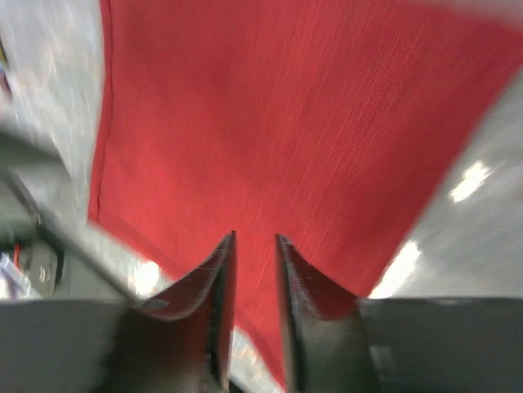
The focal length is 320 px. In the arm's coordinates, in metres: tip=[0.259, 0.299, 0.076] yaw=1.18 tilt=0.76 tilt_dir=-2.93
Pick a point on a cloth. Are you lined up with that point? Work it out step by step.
Cloth: pixel (307, 120)
Going straight down, the gripper lands at: (306, 205)
Gap right in the picture ≈ 0.000 m
Gap up in the picture ≈ 0.053 m
Picture right, in the arm's axes = (cos(yaw), sin(yaw)) = (cos(1.18), sin(1.18)) = (0.381, 0.925)
Picture up, in the arm's axes = (-sin(yaw), cos(yaw)) = (-0.925, 0.381)
Move = gap right · picture right + gap up · picture up = 0.000 · (0.381, 0.925) + 0.053 · (-0.925, 0.381) = (-0.049, 0.020) m
Goal = tip + move = (0.259, 0.299) + (-0.049, 0.020) = (0.210, 0.319) m
Distance to move = √((-0.049)² + 0.020²) = 0.053 m
Lined up (within 0.02 m)? 0.053 ≥ 0.02, so no
